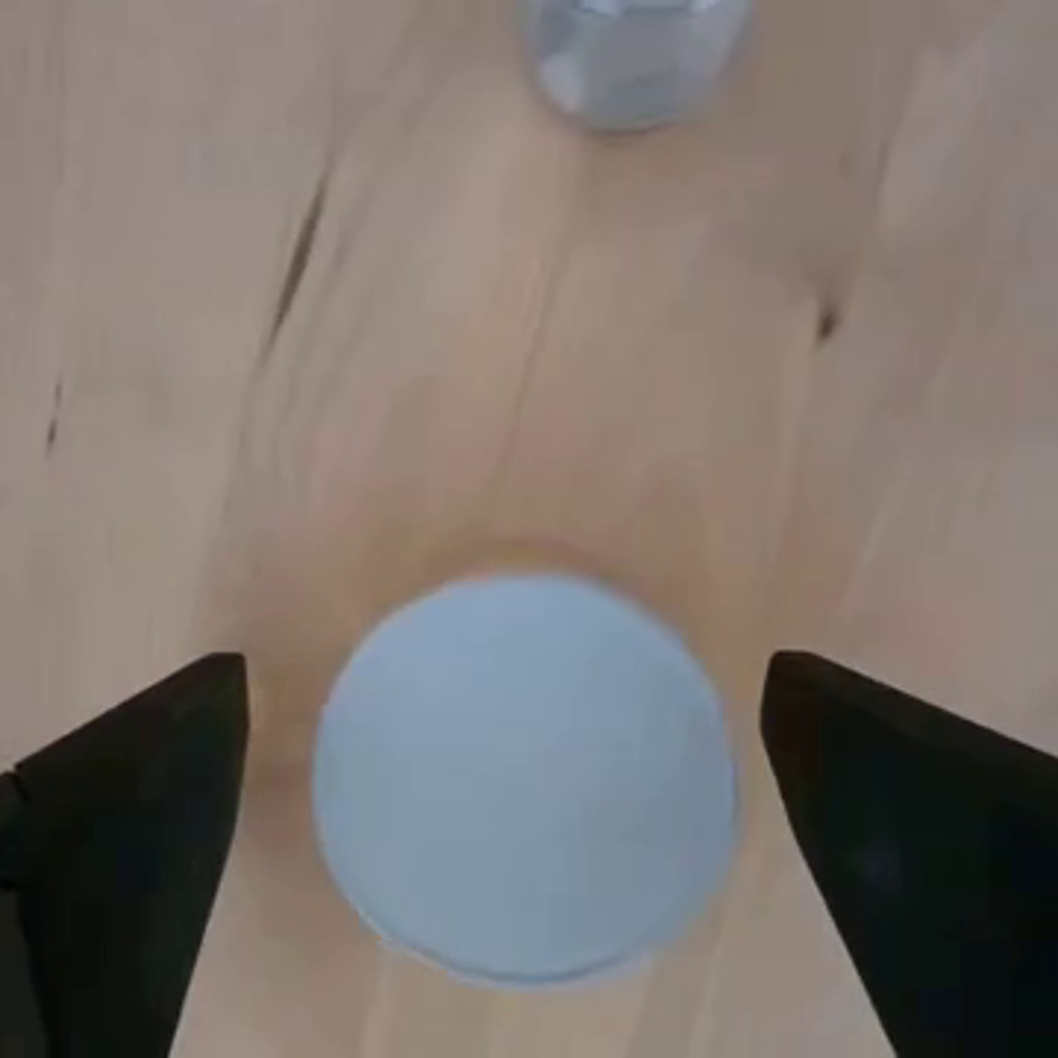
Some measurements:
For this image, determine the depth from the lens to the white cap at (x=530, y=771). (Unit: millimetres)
98 mm
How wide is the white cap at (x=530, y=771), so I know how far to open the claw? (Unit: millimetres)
44 mm
